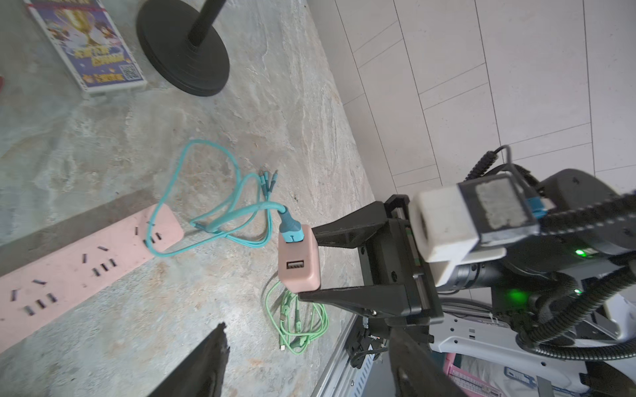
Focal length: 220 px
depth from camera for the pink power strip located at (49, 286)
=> 17.0cm
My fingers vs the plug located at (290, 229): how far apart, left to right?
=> 1.2cm left
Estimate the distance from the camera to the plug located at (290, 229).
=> 15.2cm
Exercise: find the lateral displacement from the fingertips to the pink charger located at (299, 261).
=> 0.6cm left
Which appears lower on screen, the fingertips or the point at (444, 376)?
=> the point at (444, 376)
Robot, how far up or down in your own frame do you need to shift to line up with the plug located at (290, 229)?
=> 0.7cm up
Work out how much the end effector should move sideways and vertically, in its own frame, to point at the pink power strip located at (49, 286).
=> 19.9cm left and 3.8cm down
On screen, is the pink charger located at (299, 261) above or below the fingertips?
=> above
